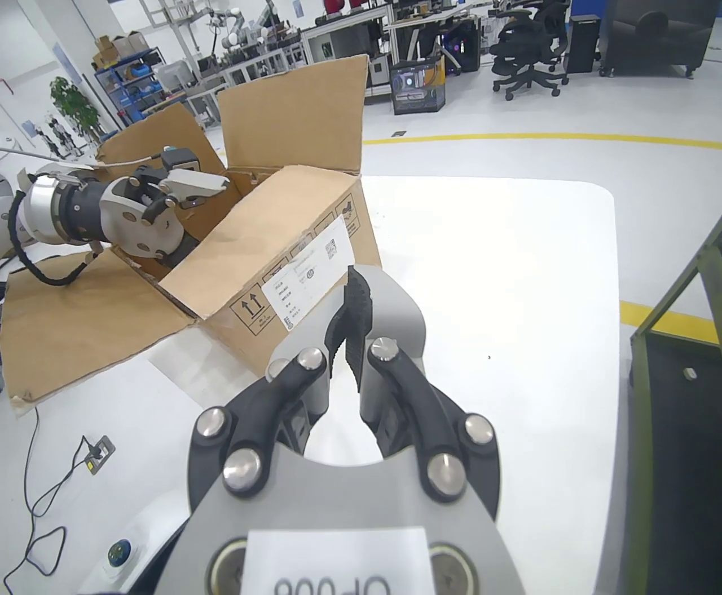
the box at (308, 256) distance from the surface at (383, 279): 19 cm
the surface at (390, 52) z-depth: 277 cm
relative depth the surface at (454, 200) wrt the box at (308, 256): 21 cm
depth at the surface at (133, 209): 23 cm
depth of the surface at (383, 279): 11 cm
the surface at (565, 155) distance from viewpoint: 157 cm
